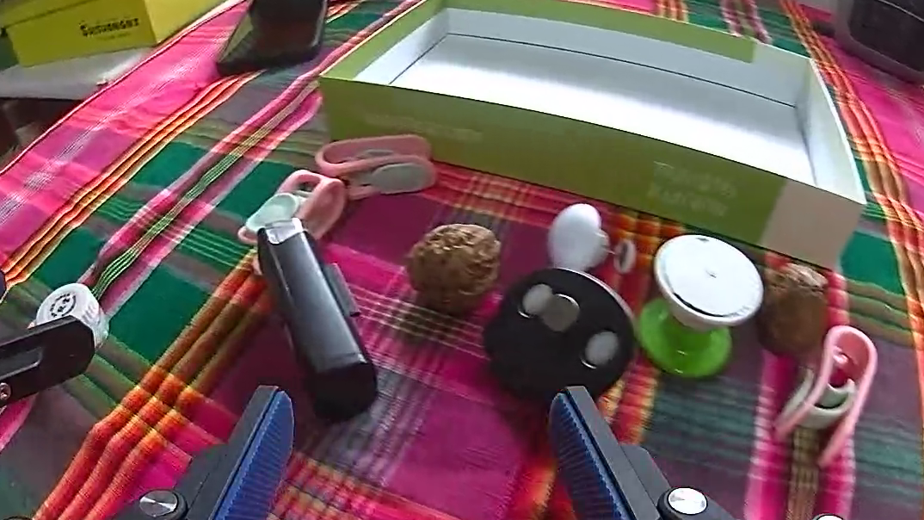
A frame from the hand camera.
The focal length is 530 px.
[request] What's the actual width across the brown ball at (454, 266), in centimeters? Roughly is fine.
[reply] That'd be about 3 centimeters.
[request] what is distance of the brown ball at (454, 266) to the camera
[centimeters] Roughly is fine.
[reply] Close to 16 centimeters.
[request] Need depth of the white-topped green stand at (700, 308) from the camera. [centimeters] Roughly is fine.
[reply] Somewhere near 13 centimeters.
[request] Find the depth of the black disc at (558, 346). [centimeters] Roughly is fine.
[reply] Roughly 14 centimeters.
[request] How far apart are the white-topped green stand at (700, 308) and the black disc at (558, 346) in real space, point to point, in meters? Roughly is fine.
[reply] Around 0.04 meters, point to point.
